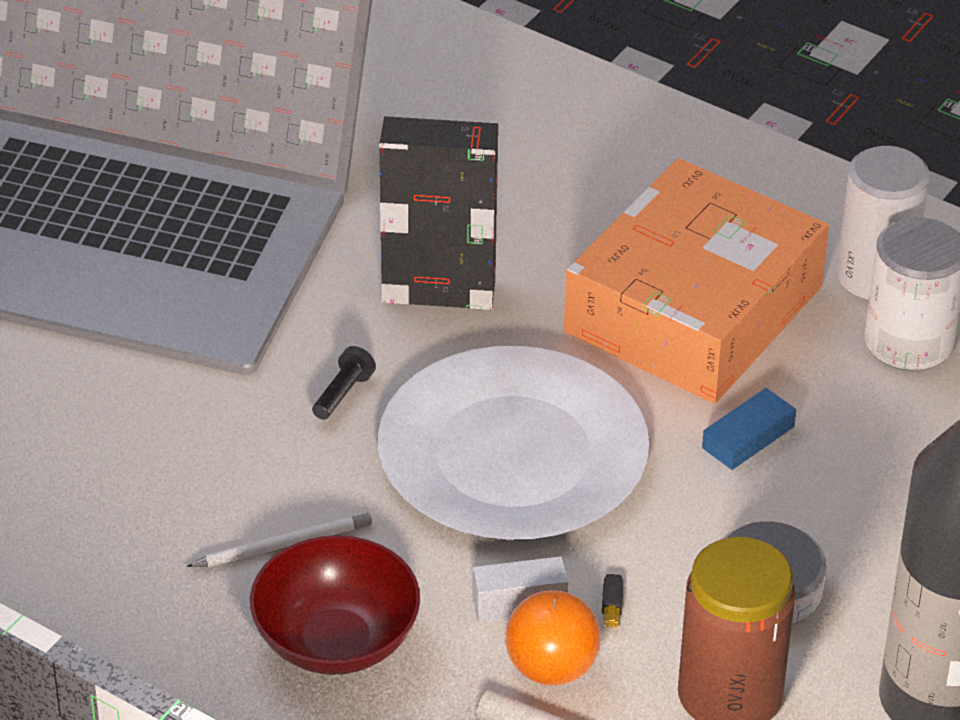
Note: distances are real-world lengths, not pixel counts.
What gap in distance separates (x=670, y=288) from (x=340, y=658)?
0.43 m

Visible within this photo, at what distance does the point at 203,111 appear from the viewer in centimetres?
271.1

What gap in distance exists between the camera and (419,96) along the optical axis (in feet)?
9.23

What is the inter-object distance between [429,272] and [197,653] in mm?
421

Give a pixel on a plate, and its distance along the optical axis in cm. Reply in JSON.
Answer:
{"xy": [513, 442], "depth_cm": 249.4}

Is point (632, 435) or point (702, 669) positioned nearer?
point (702, 669)

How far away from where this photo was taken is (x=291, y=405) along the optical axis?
2.53m

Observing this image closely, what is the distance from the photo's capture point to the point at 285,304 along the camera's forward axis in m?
2.60

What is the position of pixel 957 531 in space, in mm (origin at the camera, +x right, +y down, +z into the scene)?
(327, 117, 2130)

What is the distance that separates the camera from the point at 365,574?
2.37 meters

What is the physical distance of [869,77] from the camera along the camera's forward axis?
422.5 cm

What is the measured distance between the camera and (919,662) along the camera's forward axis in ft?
7.33

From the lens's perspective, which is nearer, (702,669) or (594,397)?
(702,669)

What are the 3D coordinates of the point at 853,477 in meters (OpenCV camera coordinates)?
(0.297, 0.093, 2.475)

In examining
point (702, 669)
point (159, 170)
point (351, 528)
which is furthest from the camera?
point (159, 170)

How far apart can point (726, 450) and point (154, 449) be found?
1.496 feet

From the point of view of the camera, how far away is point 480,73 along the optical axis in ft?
9.31

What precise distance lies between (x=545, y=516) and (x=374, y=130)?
501mm
